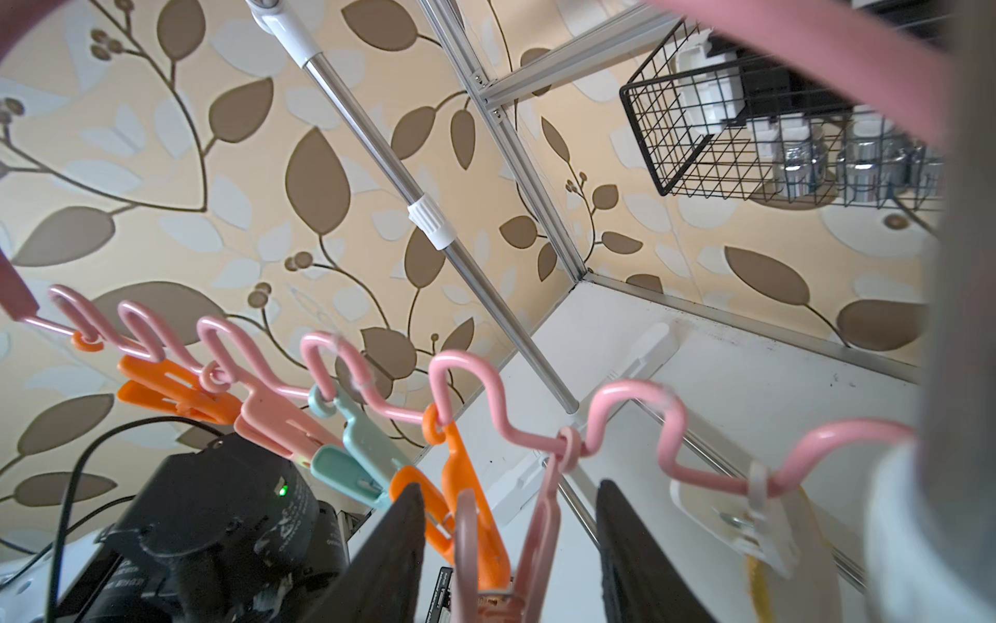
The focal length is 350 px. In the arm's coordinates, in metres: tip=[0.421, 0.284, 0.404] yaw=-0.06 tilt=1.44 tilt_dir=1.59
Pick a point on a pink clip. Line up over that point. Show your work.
Pink clip: at (541, 533)
Spot straight below the gripper: (508, 504)
Gap right in the picture ≈ 0.007 m
Gap up in the picture ≈ -0.007 m
Picture right, in the arm's axes = (cos(yaw), sin(yaw)) = (cos(-0.06), sin(-0.06)) = (0.998, -0.060)
Picture up, in the arm's axes = (-sin(yaw), cos(yaw)) = (0.060, 0.998)
Move = gap right * picture right + gap up * picture up = 0.007 * (0.998, -0.060) + (-0.007) * (0.060, 0.998) = (0.007, -0.007) m
Target = tip + move = (0.421, 0.284) + (0.007, -0.007) = (0.428, 0.277) m
Length of the move = sqrt(0.007^2 + (-0.007)^2) = 0.010 m
Lined up to begin with (within 0.02 m)? 0.010 < 0.02, so yes
